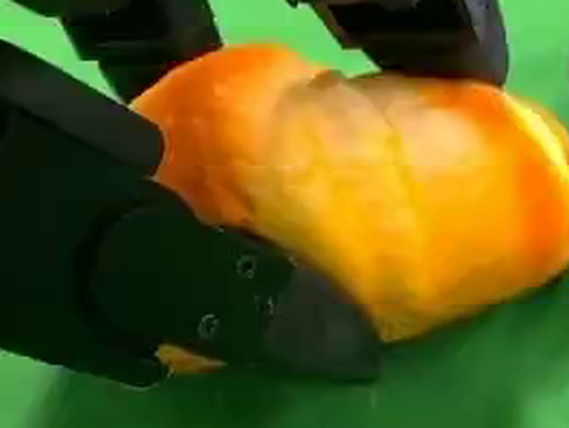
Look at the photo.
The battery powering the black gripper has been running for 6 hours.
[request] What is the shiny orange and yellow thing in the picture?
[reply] It is a rounded, glossy object that looks like a bread roll.
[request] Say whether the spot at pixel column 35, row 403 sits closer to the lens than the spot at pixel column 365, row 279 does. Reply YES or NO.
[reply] NO
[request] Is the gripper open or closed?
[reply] Partly open, around an object
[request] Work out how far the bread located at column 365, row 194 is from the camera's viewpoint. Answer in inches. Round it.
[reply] about 6 inches
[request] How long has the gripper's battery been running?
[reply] The gripper's battery has been running for 6 hours.
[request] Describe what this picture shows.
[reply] Black gripper fingers are around a rounded, shiny orange and yellow object that looks like bread, against a green background.
